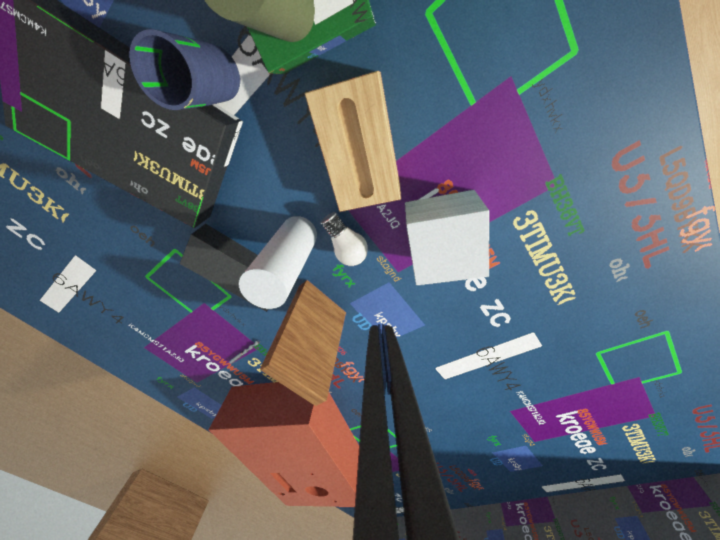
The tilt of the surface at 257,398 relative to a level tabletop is 90 deg.
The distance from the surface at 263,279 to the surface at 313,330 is 8 cm.
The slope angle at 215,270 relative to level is 0 deg.
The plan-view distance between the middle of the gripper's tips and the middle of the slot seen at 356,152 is 6 cm.
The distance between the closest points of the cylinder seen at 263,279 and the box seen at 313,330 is 3 cm.
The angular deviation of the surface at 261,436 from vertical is 90 deg.
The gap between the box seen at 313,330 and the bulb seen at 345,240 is 5 cm.
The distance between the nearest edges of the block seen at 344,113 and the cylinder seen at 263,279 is 3 cm.
